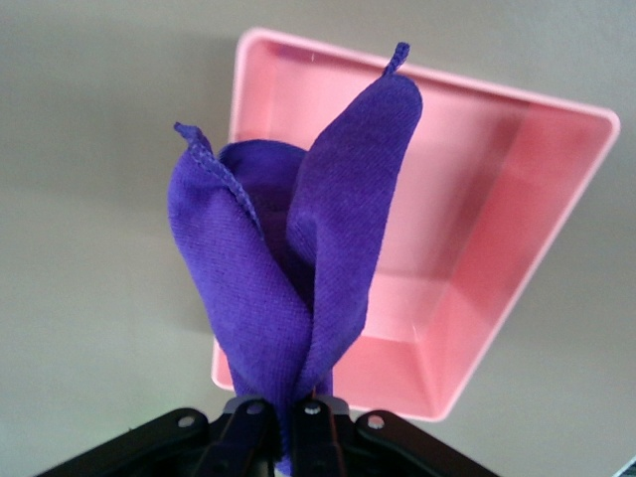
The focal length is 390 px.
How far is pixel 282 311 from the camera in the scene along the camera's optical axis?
0.417 feet

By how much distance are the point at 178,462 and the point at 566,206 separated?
0.283 meters

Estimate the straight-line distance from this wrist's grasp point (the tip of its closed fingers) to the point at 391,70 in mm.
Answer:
147

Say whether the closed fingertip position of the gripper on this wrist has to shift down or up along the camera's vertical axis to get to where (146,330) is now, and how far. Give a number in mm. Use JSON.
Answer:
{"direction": "down", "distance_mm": 54}

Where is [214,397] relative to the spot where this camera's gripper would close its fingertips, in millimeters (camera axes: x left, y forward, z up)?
(141, 381, -164)

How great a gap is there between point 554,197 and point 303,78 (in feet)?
0.718

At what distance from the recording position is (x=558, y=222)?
0.907 ft

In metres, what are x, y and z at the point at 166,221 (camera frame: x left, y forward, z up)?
(0.159, 0.397, 0.020)

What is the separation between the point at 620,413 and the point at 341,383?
425 mm

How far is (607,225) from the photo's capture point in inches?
15.15

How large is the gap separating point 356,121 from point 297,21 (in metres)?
0.208

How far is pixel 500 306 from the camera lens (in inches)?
12.96

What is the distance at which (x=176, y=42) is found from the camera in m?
0.311

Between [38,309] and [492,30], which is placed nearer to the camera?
[492,30]

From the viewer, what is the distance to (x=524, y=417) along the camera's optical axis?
1.788 ft

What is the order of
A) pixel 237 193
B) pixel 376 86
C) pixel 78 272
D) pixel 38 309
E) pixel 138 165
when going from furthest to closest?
pixel 38 309 > pixel 78 272 > pixel 138 165 > pixel 376 86 > pixel 237 193

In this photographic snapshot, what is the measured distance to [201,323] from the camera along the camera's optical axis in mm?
472

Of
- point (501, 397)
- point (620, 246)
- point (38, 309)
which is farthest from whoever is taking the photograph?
point (501, 397)

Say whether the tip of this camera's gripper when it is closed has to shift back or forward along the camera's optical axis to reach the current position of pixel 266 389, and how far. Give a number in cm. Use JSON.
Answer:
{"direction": "back", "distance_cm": 3.7}

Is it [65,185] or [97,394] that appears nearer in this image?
[65,185]

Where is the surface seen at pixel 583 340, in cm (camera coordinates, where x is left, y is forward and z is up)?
(-32.1, 46.5, -12.2)

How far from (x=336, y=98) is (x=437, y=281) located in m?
0.227

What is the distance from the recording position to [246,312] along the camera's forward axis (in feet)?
0.422

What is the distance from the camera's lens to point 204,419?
11.4cm

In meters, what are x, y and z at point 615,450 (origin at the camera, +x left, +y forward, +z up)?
(-0.444, 0.576, -0.317)

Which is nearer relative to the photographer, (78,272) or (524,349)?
(78,272)

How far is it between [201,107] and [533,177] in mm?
287
